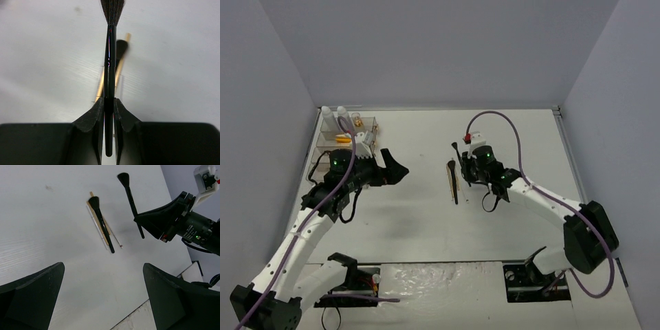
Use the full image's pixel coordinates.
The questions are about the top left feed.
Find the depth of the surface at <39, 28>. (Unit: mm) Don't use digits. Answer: three hundred six millimetres
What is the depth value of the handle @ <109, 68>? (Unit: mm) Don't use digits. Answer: one hundred thirty-four millimetres
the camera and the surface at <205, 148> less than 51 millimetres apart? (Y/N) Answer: Y
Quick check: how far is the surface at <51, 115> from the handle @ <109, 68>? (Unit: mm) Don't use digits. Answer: two hundred five millimetres
